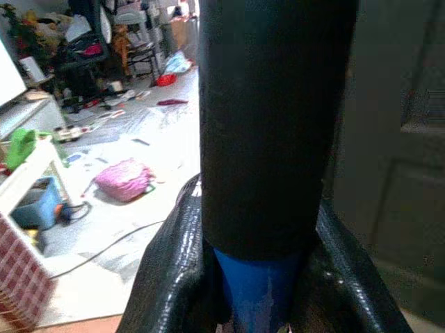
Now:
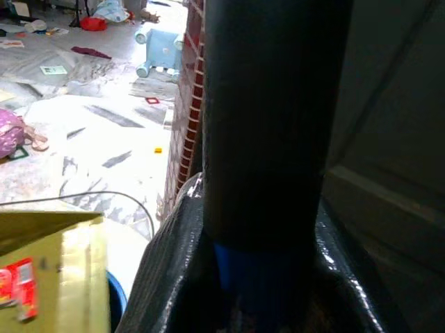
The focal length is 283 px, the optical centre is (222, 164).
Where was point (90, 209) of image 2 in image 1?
hidden
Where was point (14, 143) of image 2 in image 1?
[146, 180]
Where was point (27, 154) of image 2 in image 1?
[154, 187]
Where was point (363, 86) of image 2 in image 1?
[403, 64]
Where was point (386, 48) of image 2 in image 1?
[412, 36]
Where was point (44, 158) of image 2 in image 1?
[166, 188]
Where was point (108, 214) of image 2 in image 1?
hidden
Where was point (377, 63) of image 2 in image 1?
[409, 47]
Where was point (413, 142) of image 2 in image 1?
out of view
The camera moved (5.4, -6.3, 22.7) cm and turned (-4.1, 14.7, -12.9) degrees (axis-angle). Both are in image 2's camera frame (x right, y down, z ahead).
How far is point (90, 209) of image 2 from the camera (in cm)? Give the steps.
Match in image 1: hidden, so can't triangulate
Depth by eye: about 101.1 cm
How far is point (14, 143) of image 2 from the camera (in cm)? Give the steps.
Match in image 1: (146, 180)
Lens distortion: small
Corrected for the turn = (146, 180) rotated by (4.1, -14.7, 12.9) degrees = (61, 132)
Shift in x = 61 - 14 = 47 px
Pixels from centre = 61 - 222 = -161 px
Depth = (focal length * move right - pixels from centre * move ahead) / shift = (283 * 5.4 - (-161) * 22.7) / 47 = (1528.2 - (-3654.7)) / 47 = 5182.9 / 47 = 110.3 cm
